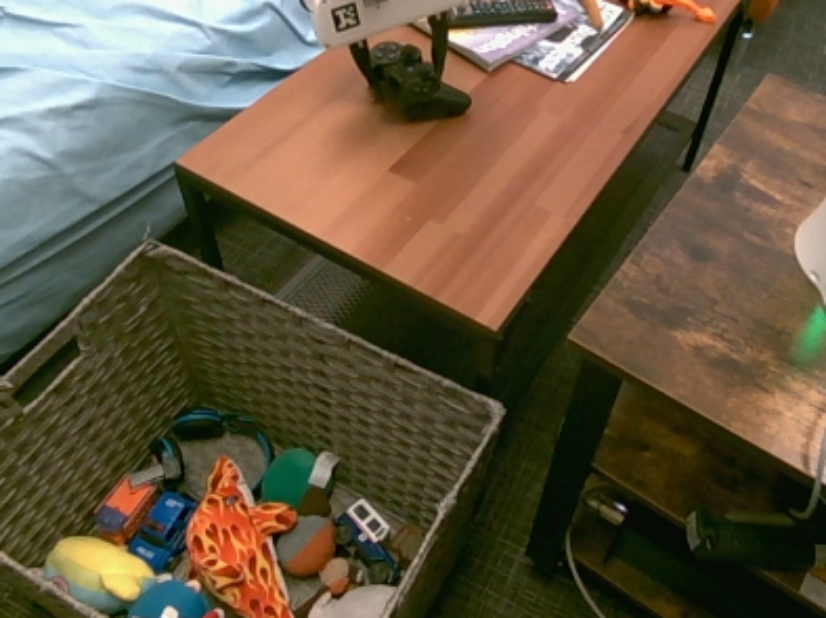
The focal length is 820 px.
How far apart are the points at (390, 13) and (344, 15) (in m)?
0.057
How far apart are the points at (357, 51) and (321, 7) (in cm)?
7.9
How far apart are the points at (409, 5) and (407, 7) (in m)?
0.004
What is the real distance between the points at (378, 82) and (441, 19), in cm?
11.4
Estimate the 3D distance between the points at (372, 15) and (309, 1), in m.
0.076
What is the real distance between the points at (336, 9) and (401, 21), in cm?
8.4
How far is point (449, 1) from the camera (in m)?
1.024
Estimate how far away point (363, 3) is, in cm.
97.9
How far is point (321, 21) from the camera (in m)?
0.968
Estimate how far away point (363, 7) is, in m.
0.982
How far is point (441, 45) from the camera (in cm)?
106.5
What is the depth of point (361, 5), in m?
0.980
